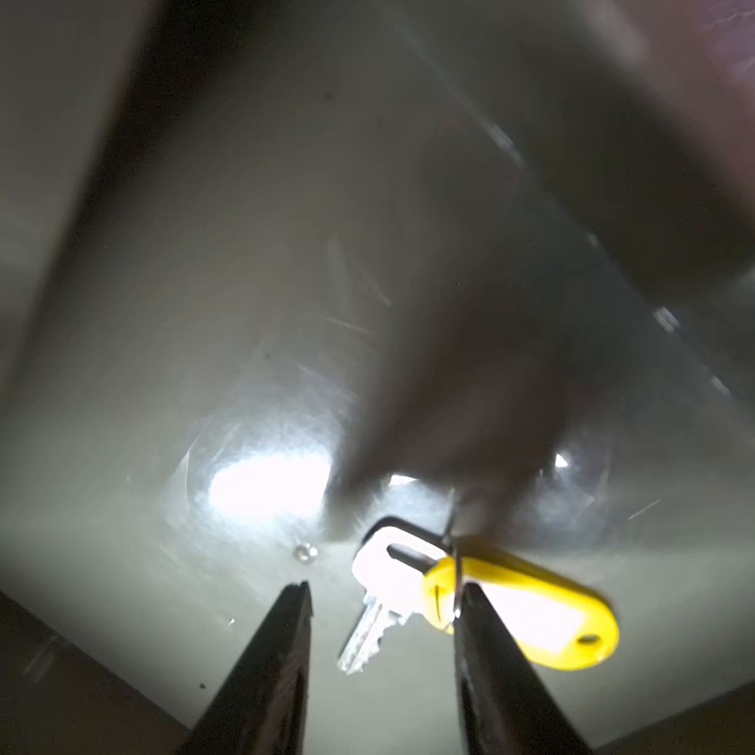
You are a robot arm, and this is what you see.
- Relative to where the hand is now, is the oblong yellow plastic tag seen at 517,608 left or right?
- That's right.
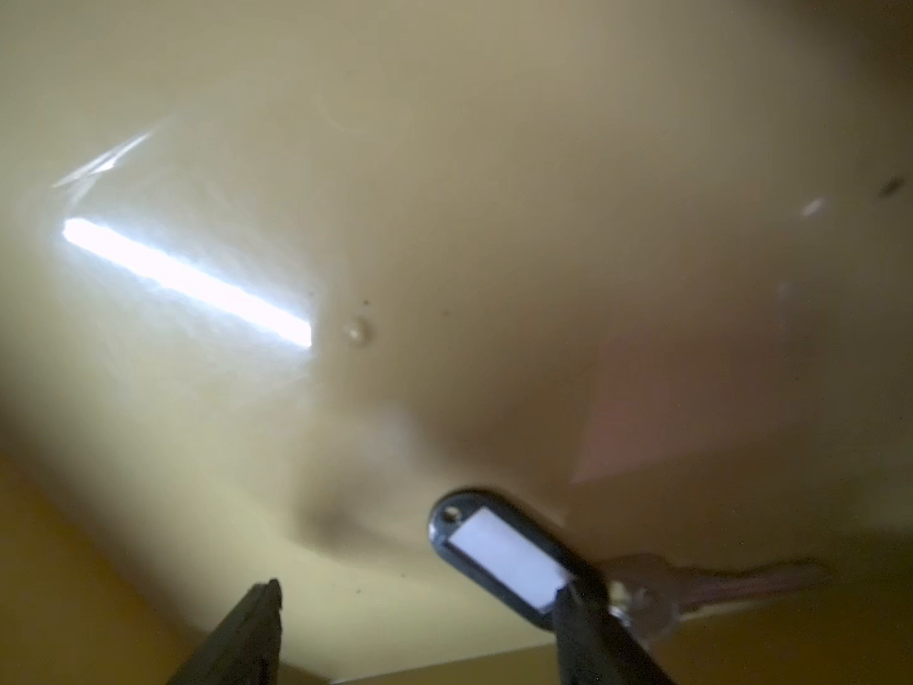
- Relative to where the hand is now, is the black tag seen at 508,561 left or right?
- That's right.
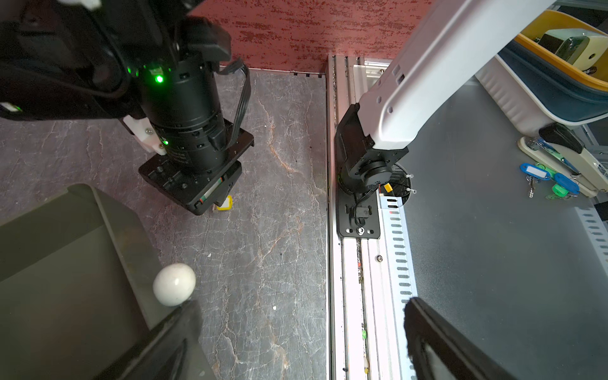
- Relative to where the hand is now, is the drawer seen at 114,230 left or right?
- That's left.
